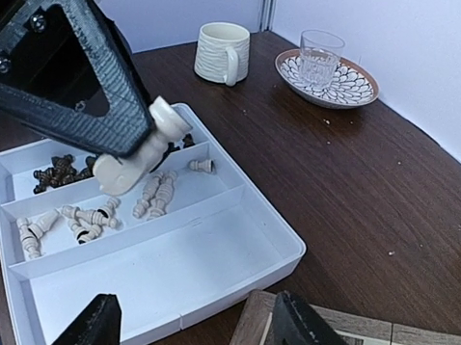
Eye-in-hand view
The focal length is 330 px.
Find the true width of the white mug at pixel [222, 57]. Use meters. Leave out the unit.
0.089
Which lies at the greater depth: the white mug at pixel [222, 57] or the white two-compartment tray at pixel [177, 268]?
white mug
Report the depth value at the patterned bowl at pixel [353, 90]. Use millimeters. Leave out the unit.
578
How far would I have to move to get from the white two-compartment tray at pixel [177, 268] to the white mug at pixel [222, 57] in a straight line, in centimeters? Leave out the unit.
36.6
